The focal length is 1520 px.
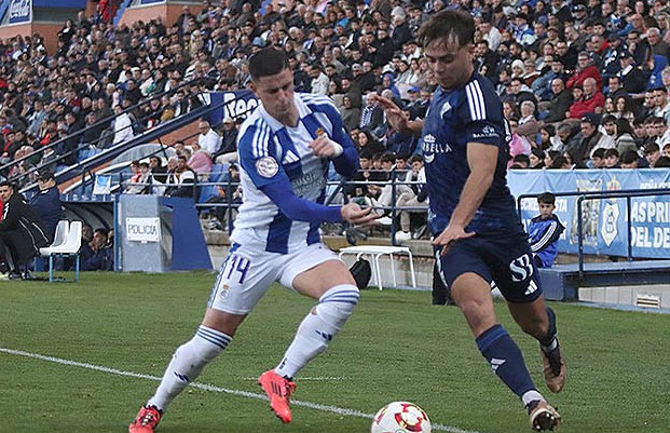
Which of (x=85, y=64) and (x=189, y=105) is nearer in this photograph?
(x=189, y=105)

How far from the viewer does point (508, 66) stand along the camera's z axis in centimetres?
2533

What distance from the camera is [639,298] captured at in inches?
753

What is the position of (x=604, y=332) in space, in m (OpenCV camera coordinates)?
(2.66, 1.14, 15.02)

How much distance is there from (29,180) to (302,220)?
1145 inches

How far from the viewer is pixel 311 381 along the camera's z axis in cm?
1028

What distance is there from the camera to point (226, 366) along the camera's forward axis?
1128cm

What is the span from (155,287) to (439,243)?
14.6 m

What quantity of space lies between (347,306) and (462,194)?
786 millimetres

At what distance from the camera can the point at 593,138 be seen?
68.0ft

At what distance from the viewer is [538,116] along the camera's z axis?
2352 cm

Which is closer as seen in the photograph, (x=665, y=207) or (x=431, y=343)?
(x=431, y=343)

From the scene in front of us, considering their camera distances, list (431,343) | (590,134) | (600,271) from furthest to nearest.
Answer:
(590,134), (600,271), (431,343)

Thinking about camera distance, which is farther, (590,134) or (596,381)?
(590,134)

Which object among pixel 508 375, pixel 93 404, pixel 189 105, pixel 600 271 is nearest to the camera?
pixel 508 375

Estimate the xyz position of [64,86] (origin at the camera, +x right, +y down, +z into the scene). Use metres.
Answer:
(-7.45, -3.56, 42.06)

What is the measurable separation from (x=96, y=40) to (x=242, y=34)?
931 cm

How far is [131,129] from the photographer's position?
3542 cm

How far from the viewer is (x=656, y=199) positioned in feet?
59.2

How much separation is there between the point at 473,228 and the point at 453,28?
102 cm

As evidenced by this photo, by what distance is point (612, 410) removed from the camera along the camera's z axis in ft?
28.6

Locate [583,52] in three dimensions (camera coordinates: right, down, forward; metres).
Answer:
(3.78, -2.50, 23.21)

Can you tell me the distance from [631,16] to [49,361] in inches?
556
